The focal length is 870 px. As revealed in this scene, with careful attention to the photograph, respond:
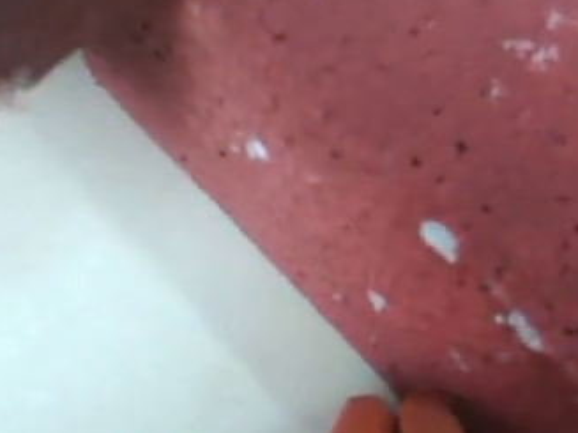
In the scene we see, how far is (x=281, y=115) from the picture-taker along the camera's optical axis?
10.6cm

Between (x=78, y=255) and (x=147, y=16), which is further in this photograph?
(x=78, y=255)

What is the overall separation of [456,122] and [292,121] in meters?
0.020

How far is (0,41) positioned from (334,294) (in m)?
0.061

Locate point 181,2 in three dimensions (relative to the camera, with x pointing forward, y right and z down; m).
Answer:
(0.107, -0.013, -0.026)

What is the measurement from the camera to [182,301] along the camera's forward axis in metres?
0.140

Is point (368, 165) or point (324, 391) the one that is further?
point (324, 391)

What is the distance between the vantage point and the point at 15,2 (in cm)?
8.4

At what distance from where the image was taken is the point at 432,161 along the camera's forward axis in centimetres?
9.9

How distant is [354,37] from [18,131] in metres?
0.068

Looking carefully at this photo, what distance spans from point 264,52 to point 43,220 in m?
0.056

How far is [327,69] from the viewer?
0.340 feet

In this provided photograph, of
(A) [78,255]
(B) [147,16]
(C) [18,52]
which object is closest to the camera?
(C) [18,52]

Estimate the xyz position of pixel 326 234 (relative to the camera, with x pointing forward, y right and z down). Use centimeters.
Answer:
(11.8, 0.5, 0.2)

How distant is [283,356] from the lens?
5.46 inches

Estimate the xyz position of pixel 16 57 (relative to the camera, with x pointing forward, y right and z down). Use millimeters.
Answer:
(91, -27, -16)

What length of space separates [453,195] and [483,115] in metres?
0.012

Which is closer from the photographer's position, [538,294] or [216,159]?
[538,294]

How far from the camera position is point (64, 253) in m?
0.141

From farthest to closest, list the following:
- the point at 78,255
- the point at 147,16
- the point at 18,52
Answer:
the point at 78,255, the point at 147,16, the point at 18,52

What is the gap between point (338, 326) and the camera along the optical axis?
0.451 feet

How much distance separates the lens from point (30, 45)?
0.299ft
